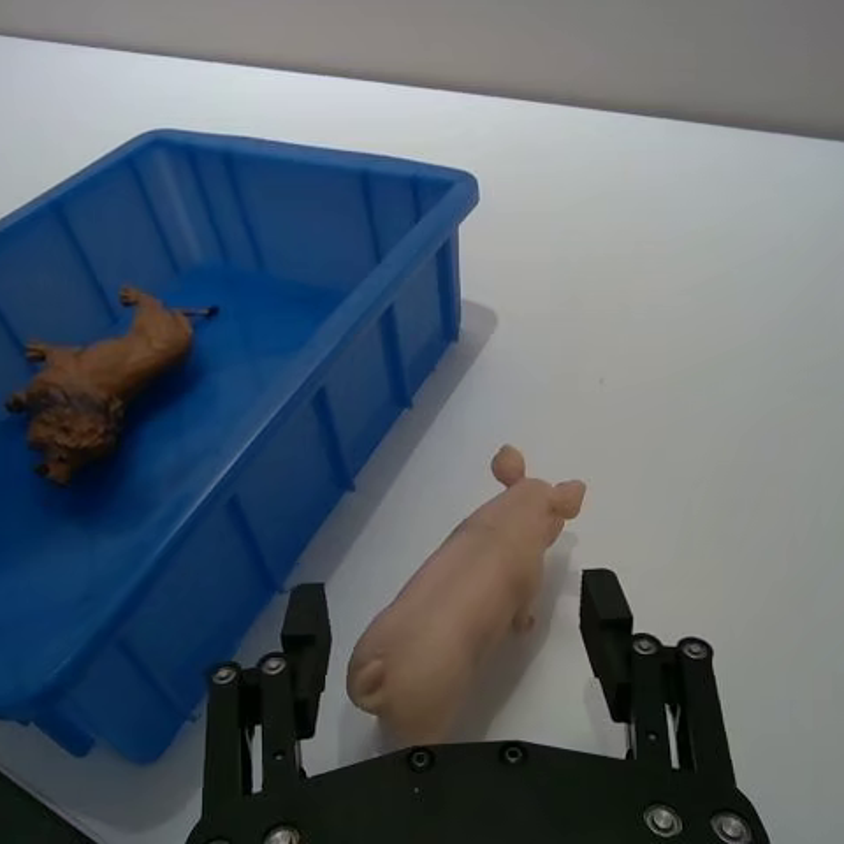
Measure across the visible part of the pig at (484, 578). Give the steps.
Actual span ≈ 8.3 cm
Endpoints: (379, 722), (554, 484)
Span in the image = √((554 - 379)² + (722 - 484)²) = 295 px
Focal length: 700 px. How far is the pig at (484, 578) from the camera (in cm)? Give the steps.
Depth = focal length · actual span / span in the image = 700 · 8.3 / 295 = 19.7 cm
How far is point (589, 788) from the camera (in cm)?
10.5
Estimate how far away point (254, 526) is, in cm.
20.2
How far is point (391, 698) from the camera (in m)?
0.16
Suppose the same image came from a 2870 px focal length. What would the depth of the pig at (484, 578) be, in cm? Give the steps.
Depth = focal length · actual span / span in the image = 2870 · 8.3 / 295 = 80.7 cm
